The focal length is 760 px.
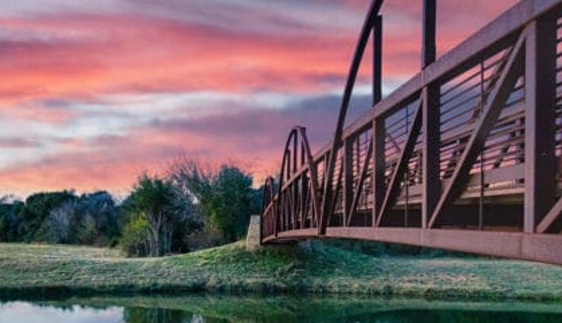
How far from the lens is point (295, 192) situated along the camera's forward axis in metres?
23.7

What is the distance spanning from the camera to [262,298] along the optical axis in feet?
106

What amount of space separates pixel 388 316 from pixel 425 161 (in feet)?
64.6

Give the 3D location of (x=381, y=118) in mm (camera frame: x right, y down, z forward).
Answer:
(1385, -611, 11251)

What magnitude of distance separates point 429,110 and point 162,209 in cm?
4232

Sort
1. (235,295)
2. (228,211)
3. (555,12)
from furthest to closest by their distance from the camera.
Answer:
1. (228,211)
2. (235,295)
3. (555,12)

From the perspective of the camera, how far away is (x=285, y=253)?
37692 mm

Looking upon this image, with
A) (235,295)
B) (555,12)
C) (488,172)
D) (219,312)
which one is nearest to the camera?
(555,12)

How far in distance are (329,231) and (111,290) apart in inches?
792

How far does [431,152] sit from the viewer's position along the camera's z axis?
8.87 m

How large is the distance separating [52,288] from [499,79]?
2865 cm

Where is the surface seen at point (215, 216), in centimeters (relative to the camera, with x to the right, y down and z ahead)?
(-441, 362, 5014)

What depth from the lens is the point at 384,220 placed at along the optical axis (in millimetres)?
10946

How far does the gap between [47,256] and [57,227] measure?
29.6 m

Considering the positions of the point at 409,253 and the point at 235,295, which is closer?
the point at 235,295

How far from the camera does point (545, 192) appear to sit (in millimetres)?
6064

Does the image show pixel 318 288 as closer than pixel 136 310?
No

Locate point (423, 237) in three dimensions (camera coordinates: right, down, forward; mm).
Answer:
(1547, 857, 8924)

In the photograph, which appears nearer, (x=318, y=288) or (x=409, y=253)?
(x=318, y=288)

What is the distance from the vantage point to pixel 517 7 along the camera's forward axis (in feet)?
20.9

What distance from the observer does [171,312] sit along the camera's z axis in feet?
90.8

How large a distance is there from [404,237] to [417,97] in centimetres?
172

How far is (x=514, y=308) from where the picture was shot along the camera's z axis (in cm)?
2984
